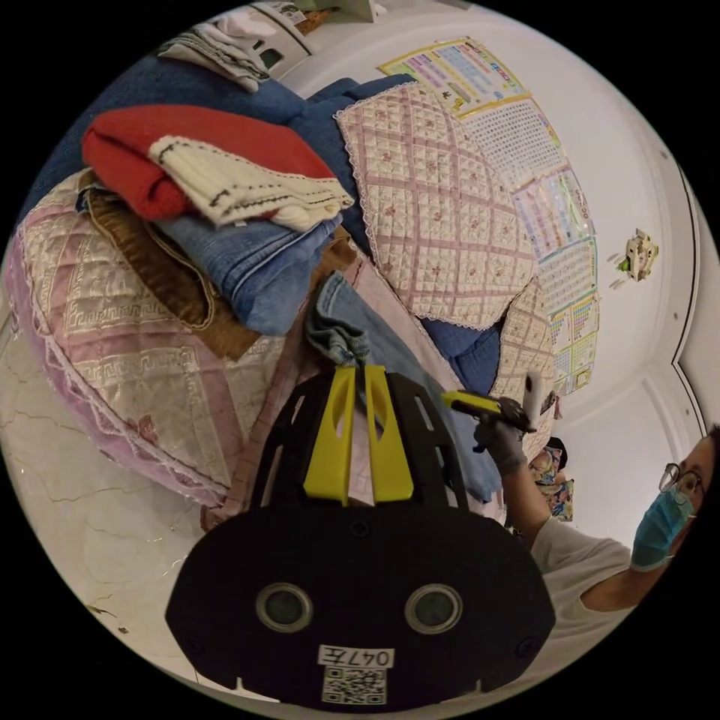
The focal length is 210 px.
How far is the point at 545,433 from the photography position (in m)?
1.545

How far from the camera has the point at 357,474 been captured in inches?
10.32

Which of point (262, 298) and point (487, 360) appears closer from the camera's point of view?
point (262, 298)

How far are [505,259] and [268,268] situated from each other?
876 millimetres

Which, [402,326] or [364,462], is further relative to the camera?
[402,326]

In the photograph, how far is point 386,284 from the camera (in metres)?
0.642

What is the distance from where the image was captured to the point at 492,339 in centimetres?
90.0

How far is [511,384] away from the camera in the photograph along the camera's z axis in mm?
1016

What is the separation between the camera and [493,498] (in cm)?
76.4

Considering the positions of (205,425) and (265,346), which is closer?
(205,425)

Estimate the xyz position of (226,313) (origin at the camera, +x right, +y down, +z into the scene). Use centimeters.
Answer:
(-10.7, -4.2, 14.3)

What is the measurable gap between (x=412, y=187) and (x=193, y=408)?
2.355ft

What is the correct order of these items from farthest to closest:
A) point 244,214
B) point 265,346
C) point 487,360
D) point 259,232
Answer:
point 487,360, point 265,346, point 259,232, point 244,214

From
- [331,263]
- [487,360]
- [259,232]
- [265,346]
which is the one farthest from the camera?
[487,360]

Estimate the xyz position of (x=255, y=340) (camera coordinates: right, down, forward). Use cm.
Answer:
(-11.3, -2.8, 20.4)

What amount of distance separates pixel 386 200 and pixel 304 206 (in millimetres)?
433

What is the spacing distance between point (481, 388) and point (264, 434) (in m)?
1.094

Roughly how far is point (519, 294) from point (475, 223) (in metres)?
0.433

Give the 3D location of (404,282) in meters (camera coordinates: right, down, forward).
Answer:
(0.136, -0.276, 0.650)

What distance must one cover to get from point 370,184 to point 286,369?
557 millimetres

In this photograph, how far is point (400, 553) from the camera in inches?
1.61

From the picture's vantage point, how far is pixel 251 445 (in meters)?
0.179

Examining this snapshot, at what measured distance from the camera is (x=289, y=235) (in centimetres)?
18.0
